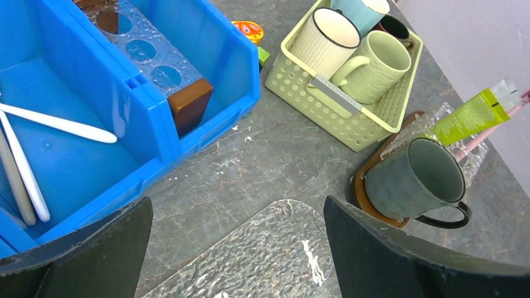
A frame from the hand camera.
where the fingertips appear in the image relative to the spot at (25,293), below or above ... above
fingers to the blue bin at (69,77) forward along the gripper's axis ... 8.8 in
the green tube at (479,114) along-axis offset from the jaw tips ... 8.0 in
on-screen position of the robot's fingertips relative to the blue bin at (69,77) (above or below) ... below
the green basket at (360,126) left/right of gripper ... right
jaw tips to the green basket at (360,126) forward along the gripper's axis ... 9.6 in
